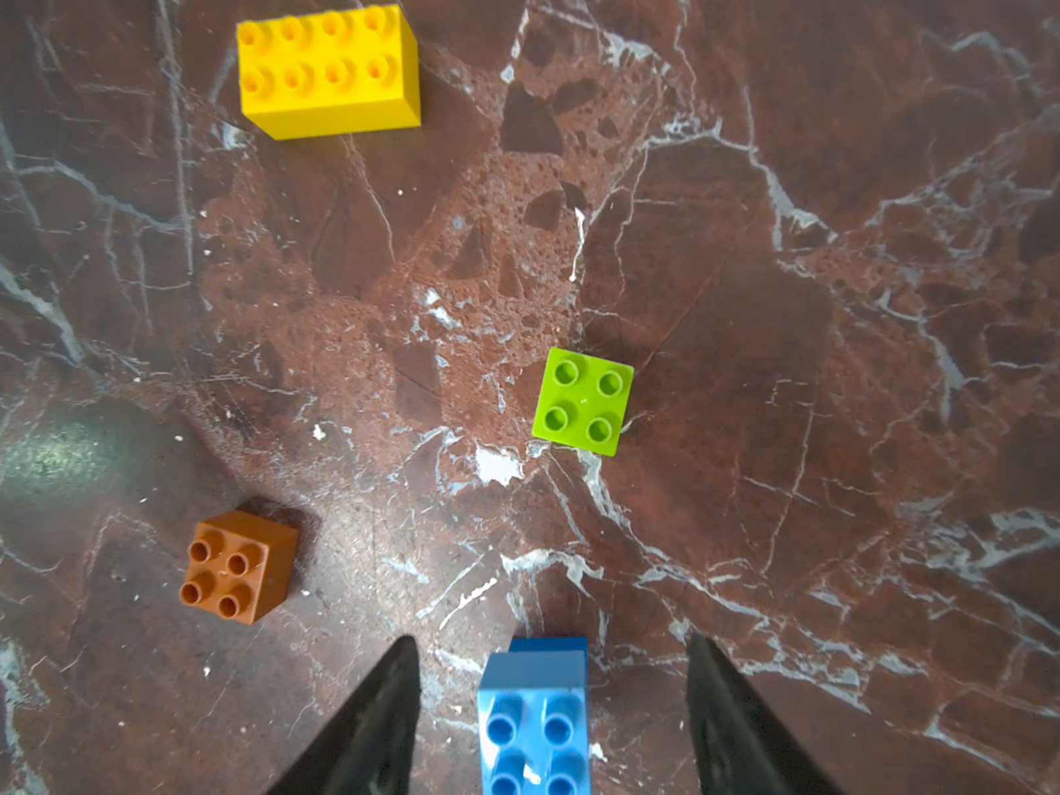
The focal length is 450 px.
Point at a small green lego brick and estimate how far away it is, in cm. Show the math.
Location: (585, 393)
Edges: (541, 392), (624, 412)
Span in the image = √((624 − 541)² + (412 − 392)²) = 85 px
Physical span ≈ 3.1 cm
Depth = focal length × physical span / span in the image = 450 × 3.1 / 85 = 16.4 cm
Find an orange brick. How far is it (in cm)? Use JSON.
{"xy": [240, 548], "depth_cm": 17.6}
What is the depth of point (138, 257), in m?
0.20
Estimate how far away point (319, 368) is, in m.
0.19
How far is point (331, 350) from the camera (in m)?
0.19
